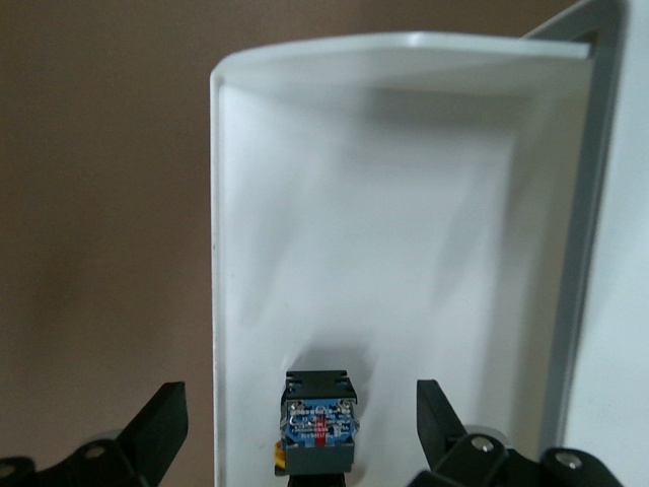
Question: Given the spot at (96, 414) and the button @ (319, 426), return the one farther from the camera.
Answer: the spot at (96, 414)

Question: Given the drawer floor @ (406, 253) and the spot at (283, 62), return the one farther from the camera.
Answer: the drawer floor @ (406, 253)

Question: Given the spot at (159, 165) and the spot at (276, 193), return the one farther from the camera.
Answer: the spot at (159, 165)

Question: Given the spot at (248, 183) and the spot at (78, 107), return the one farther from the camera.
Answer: the spot at (78, 107)

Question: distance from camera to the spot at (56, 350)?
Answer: 405 mm

